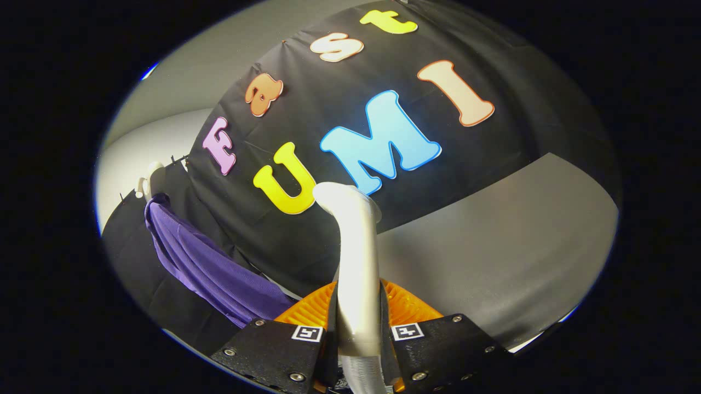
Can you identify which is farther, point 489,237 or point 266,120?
point 266,120

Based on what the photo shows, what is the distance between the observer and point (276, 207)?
0.785m

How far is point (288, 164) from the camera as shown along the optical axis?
27.14 inches

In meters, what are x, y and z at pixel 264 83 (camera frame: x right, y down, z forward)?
(-0.421, -0.628, 0.550)

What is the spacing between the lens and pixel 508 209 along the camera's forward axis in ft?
0.687

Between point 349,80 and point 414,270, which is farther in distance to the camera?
point 349,80

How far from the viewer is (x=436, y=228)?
0.301 m

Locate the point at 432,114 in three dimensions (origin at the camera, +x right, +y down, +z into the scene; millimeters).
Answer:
(241, -327, 464)

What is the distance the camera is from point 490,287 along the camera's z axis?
0.471 ft

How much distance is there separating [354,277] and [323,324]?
44 mm

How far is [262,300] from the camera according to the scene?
0.865 feet

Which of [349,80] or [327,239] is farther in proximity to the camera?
[327,239]

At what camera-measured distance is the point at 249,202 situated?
80.6cm

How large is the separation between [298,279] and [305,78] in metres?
1.136

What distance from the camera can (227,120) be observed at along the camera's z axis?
65.0 cm

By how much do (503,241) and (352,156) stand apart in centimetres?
54.6

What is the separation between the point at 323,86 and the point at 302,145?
0.280 meters
